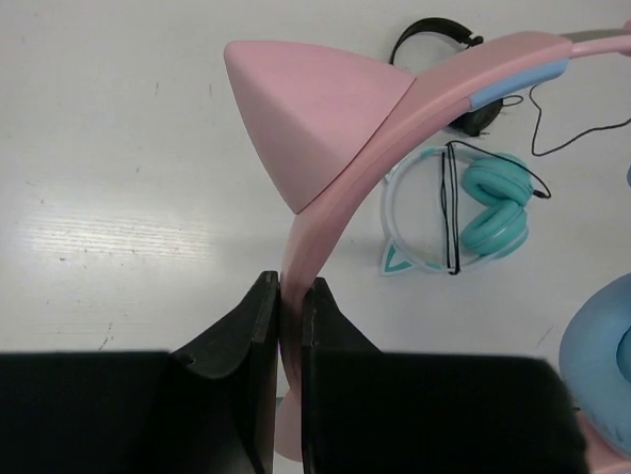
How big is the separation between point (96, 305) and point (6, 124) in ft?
0.743

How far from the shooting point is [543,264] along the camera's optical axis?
0.628 metres

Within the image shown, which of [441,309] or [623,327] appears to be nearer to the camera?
[623,327]

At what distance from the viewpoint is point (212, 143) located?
0.518 m

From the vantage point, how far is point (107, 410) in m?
0.031

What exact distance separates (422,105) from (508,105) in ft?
2.044

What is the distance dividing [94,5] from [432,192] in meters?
0.489

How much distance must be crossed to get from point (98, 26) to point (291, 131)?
1.678 feet

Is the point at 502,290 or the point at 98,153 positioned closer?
the point at 98,153

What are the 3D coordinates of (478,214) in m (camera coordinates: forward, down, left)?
(0.600, -0.033, -0.233)

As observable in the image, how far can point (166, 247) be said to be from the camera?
49.5cm

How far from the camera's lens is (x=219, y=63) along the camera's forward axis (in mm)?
529

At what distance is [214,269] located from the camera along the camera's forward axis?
0.507m

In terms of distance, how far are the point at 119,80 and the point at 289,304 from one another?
18.94 inches

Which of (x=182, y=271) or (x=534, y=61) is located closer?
(x=534, y=61)

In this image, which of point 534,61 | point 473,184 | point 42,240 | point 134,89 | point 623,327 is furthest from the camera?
point 473,184

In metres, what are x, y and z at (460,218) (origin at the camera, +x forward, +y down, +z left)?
(0.593, -0.026, -0.206)

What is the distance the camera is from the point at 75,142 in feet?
1.567

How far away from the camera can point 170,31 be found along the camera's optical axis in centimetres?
51.6

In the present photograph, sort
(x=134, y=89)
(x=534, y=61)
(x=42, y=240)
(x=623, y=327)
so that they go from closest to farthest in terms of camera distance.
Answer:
(x=534, y=61) < (x=623, y=327) < (x=42, y=240) < (x=134, y=89)

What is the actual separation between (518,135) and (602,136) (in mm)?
165

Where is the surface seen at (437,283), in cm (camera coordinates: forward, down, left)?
(58.1, 6.4, -16.9)

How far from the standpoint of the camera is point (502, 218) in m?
0.533
